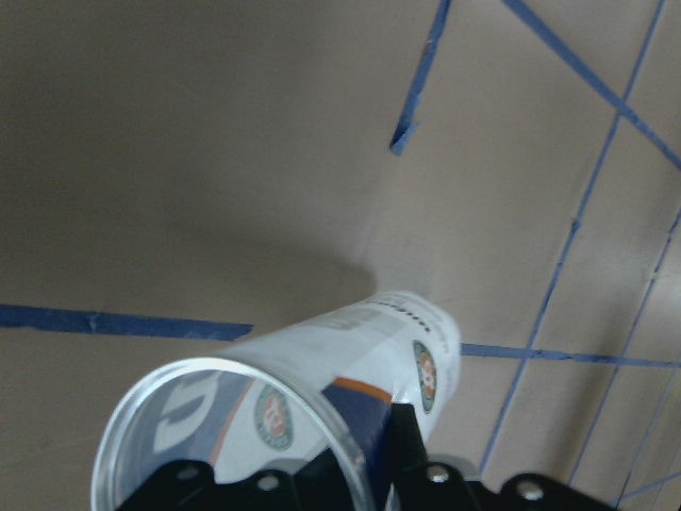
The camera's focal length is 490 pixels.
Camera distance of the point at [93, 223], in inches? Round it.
9 inches
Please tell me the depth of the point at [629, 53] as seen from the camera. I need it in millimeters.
486 millimeters
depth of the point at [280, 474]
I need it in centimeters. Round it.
11 centimeters
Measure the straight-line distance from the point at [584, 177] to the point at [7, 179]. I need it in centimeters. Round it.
48 centimeters
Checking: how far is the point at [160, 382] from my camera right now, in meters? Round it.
0.16 meters
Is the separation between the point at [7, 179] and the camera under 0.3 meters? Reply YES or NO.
YES
